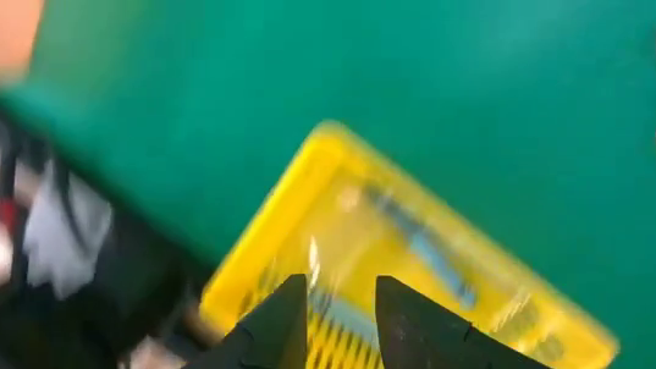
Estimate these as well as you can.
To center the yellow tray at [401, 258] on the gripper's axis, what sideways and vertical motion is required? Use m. right 0.043 meters / down 0.040 meters
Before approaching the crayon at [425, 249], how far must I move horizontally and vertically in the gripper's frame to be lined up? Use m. right 0.055 meters / down 0.033 meters
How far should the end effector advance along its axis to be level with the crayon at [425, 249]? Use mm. 105 millimeters
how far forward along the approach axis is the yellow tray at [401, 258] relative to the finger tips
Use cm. 10.8 centimeters
